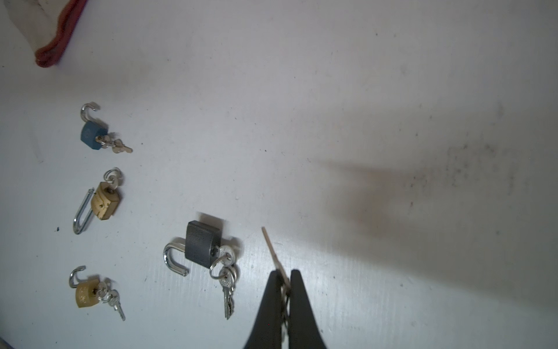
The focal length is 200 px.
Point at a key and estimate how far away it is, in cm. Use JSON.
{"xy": [227, 281], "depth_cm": 16.3}
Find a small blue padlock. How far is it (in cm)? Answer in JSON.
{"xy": [91, 131], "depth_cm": 21.6}
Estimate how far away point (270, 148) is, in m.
0.157
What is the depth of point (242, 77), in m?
0.167
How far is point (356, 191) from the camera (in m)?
0.135
